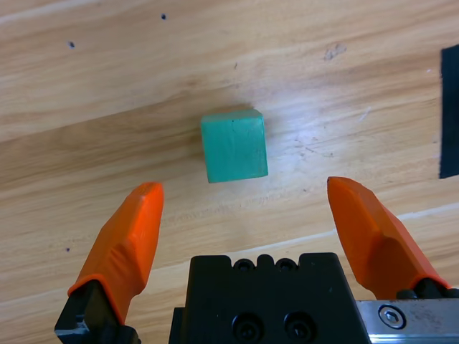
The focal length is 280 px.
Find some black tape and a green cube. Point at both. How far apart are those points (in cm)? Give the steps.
Black tape: pixel (450, 111), depth ~ 21.8 cm
Green cube: pixel (234, 145), depth ~ 17.9 cm
Gap across the image ~ 17.3 cm
Depth gap = 21.8 - 17.9 = 3.9 cm
Distance = sqrt(gap across the image**2 + depth gap**2) = sqrt(17.3**2 + 3.9**2) = 17.7 cm
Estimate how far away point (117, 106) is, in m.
0.209
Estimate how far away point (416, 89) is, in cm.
21.2
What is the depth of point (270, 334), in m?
0.061
